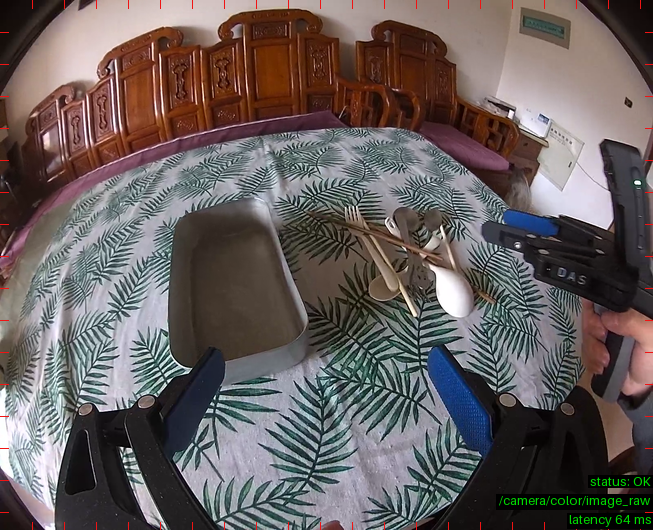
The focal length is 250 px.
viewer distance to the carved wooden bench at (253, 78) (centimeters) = 90.4
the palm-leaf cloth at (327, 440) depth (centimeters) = 18.4
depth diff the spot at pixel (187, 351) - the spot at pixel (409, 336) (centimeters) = -4.7
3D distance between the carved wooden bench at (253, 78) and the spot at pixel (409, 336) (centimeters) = 130.8
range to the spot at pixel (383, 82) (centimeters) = 106.3
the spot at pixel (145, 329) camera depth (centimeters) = 23.5
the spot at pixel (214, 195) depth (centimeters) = 40.2
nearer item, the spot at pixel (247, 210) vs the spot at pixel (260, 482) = spot at pixel (260, 482)
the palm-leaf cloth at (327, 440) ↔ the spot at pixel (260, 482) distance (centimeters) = 7.1
